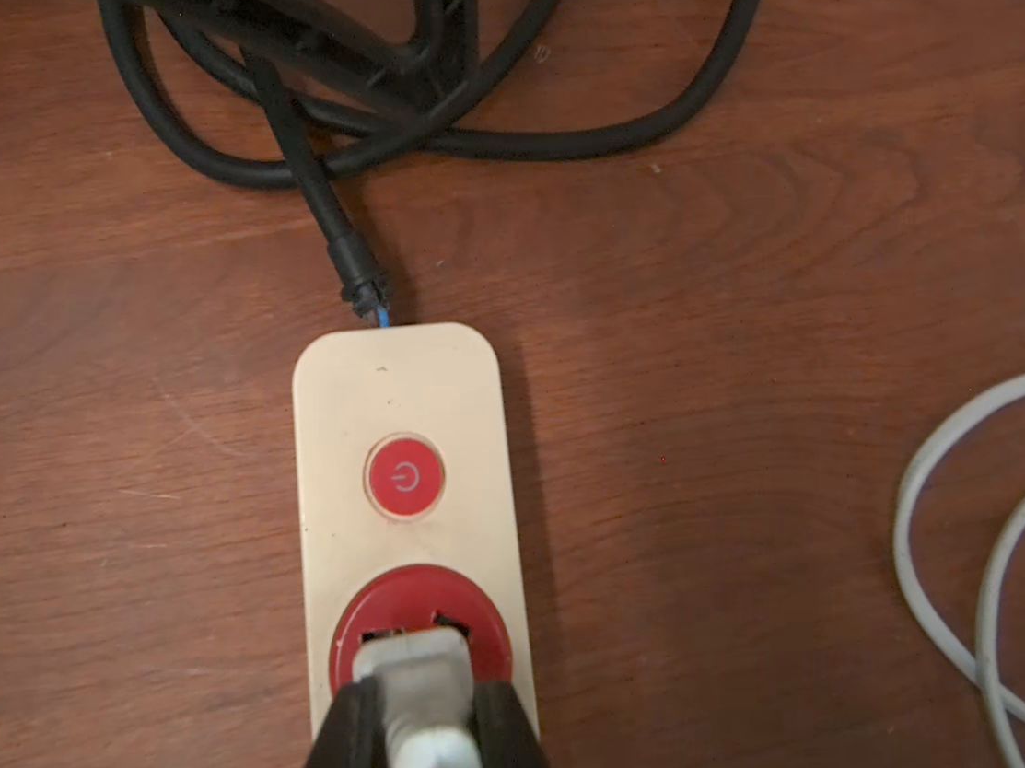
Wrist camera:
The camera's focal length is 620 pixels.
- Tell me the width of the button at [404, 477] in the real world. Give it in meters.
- Probably around 0.016 m.
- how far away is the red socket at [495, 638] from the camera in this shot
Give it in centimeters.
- Close to 12.3 cm.
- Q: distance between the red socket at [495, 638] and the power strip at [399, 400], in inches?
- My estimate is 1.9 in.
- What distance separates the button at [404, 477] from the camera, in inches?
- 5.0 in from the camera.
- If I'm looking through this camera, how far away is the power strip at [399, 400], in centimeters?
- Around 13.0 cm.
